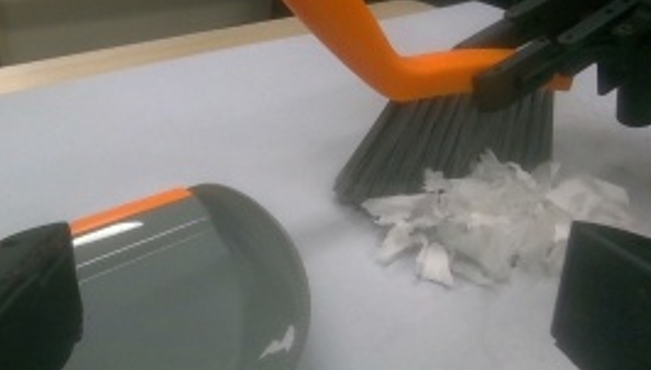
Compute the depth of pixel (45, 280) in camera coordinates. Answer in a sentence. Pixel (45, 280) is at a depth of 7.4 centimetres.
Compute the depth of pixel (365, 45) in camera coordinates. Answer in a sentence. Pixel (365, 45) is at a depth of 23.6 centimetres.
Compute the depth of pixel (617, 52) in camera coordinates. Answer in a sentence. Pixel (617, 52) is at a depth of 26.9 centimetres.
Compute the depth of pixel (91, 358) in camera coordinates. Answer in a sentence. Pixel (91, 358) is at a depth of 18.2 centimetres.
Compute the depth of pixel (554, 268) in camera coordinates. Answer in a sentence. Pixel (554, 268) is at a depth of 26.8 centimetres.
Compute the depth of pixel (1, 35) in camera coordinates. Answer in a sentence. Pixel (1, 35) is at a depth of 129.3 centimetres.
